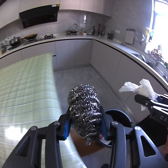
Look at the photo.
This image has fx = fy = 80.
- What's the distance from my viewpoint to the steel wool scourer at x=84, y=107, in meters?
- ~0.091m.
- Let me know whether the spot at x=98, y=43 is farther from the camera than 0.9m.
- Yes.
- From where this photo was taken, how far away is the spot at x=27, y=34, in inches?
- ~51.4in.
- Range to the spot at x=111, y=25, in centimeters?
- ~160.3cm.
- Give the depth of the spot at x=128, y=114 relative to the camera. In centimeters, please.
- ~109.8cm.
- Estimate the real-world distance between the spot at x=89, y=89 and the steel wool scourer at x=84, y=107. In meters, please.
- ~0.028m.
